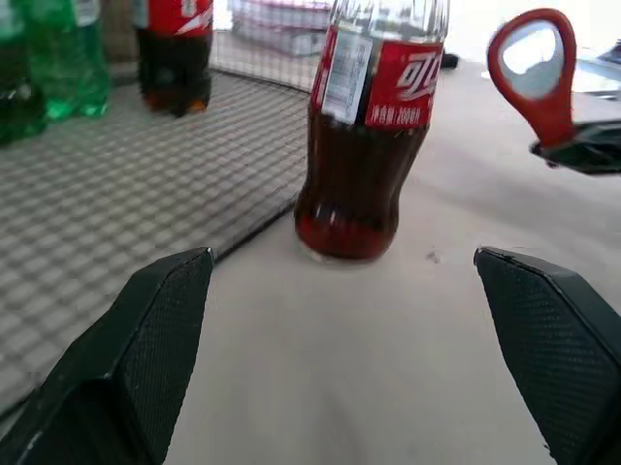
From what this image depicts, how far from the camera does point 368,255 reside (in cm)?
20.2

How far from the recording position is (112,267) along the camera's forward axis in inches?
6.70

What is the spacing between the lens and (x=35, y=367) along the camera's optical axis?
127mm

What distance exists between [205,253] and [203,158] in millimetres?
189

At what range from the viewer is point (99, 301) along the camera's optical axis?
0.503ft

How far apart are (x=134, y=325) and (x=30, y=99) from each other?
26.5 centimetres

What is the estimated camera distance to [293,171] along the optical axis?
261 millimetres

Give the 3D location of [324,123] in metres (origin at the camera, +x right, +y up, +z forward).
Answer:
(0.007, 0.050, 0.178)

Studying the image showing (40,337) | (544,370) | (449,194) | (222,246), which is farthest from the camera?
(449,194)

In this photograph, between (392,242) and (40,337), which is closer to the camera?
(40,337)

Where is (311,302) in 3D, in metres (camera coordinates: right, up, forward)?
(0.001, -0.032, 0.175)

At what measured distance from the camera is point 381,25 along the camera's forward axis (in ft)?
0.498

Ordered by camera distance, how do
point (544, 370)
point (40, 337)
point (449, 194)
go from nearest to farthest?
point (544, 370) → point (40, 337) → point (449, 194)

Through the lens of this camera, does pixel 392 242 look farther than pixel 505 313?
Yes

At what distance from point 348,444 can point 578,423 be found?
79mm

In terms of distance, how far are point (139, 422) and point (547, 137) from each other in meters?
0.284

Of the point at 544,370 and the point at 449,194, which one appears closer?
the point at 544,370

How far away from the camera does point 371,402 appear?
13.9cm

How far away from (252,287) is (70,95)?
22.4 centimetres

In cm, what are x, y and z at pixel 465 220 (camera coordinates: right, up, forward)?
(9.9, 0.7, 24.3)

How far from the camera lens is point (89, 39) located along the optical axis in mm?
274

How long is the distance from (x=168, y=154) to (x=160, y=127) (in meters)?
0.049

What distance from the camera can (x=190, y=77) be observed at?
0.315 meters
